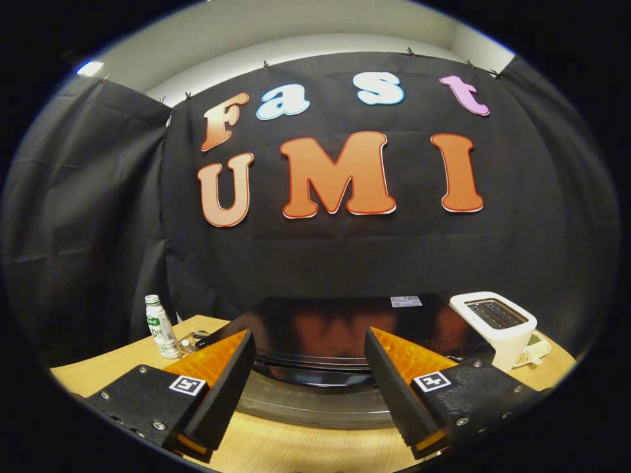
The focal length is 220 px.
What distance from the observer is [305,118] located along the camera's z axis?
64.5cm

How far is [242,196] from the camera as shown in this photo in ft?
2.31

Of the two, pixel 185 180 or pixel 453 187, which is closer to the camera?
pixel 453 187

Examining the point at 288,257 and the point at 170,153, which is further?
the point at 170,153

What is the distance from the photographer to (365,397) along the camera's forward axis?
21.5 cm

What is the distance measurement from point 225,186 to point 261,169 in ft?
0.53

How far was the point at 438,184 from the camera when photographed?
540mm

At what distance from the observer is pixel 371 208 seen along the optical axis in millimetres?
594

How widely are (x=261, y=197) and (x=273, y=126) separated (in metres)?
0.31

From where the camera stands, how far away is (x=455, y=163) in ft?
1.71

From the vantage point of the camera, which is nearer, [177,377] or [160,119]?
[177,377]

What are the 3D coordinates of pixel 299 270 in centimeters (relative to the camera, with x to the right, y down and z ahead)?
(-4.9, 11.9, 65.1)

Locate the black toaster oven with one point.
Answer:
[336,328]

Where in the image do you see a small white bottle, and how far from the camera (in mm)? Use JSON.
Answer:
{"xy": [160, 326], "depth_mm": 332}

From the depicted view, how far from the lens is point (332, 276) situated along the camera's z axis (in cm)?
62.4

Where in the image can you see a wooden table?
(290, 447)

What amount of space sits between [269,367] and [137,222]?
93.5 centimetres

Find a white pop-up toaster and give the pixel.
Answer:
(497,322)

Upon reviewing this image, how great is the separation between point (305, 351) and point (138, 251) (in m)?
0.91

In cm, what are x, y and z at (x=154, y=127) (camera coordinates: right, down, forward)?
(-85.9, -69.5, 75.7)

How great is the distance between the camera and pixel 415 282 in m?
0.56
